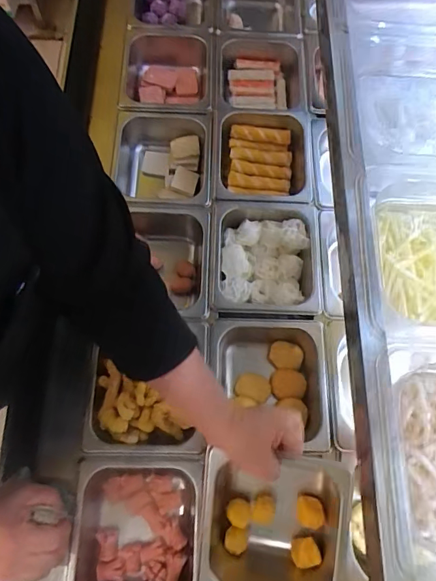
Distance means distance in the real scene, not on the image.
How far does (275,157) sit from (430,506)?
575mm

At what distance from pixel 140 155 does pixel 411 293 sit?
0.538m

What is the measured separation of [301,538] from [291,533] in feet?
0.044

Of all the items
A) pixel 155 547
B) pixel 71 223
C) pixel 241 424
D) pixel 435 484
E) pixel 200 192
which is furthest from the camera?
pixel 200 192

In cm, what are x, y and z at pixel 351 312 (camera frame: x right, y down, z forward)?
(12.2, 2.0, 40.8)

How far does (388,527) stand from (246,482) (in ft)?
0.843

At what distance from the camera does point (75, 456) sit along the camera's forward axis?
0.580m

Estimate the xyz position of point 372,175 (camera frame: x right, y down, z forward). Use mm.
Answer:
(151, -113, 431)

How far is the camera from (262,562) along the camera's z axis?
0.547 meters

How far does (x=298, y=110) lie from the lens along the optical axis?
743mm

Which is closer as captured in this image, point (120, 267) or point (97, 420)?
point (120, 267)

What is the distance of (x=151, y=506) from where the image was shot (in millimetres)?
593

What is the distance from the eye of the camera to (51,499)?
1.681 feet

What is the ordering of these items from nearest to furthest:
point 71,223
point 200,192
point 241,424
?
point 71,223 < point 241,424 < point 200,192

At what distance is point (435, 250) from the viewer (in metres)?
0.451

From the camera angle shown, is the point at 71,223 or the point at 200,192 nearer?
the point at 71,223

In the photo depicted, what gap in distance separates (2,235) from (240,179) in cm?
54.4

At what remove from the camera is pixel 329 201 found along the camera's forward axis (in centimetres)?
69.2

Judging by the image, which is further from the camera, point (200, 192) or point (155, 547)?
point (200, 192)

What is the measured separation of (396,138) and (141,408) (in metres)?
0.450

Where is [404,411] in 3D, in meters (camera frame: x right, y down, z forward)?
(0.163, 0.105, 0.394)

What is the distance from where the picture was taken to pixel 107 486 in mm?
600

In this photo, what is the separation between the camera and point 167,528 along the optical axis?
1.920ft
